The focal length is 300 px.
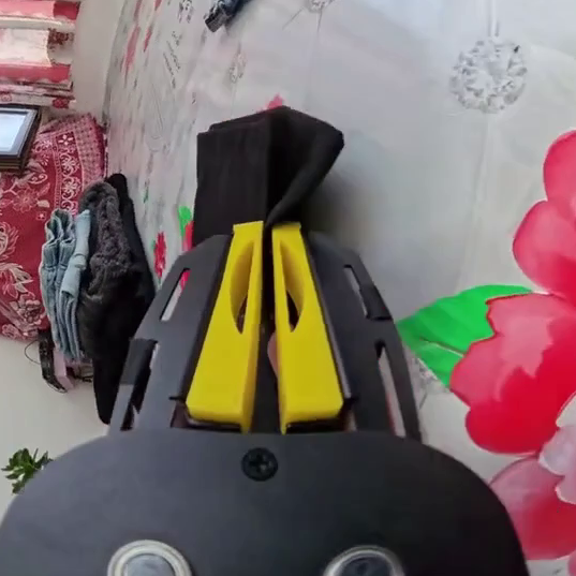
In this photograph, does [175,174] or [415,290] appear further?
[175,174]

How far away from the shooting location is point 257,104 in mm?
256

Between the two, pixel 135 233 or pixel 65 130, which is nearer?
pixel 135 233

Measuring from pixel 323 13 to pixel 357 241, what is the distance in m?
0.184

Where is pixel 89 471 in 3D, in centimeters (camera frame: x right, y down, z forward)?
(-3.5, 3.7, 4.4)

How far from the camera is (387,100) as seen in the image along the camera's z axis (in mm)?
154

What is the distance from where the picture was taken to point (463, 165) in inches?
5.10

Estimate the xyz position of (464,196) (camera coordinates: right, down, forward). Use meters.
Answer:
(0.089, -0.041, 0.133)

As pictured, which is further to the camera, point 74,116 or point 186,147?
point 74,116

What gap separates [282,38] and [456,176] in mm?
210

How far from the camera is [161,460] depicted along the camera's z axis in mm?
49

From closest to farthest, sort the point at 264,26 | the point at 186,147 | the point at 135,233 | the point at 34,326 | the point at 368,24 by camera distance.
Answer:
the point at 368,24 < the point at 264,26 < the point at 186,147 < the point at 135,233 < the point at 34,326

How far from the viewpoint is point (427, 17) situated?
119 millimetres

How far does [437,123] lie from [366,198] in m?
0.062

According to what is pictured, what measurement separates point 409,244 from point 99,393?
50.16 inches

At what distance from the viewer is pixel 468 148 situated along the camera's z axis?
0.126 m

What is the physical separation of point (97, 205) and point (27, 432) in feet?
4.444

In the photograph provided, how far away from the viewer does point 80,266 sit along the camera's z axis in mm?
600

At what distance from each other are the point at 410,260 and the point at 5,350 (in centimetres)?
200.2

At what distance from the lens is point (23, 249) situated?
105.7cm

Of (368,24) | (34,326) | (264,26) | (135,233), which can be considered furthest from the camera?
(34,326)

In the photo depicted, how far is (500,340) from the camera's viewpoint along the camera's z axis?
0.126 metres

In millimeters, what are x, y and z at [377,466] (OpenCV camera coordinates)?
(17, 34, 52)
